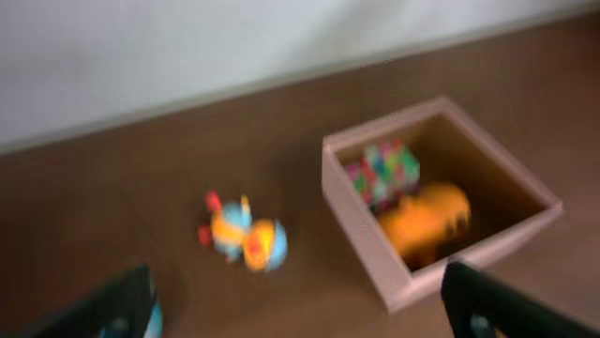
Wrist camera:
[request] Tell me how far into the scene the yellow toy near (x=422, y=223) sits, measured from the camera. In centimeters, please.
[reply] 34.7
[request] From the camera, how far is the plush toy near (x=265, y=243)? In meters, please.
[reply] 0.359
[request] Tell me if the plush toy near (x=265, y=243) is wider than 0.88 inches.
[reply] yes
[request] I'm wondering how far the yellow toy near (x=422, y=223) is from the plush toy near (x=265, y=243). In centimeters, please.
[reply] 18.2
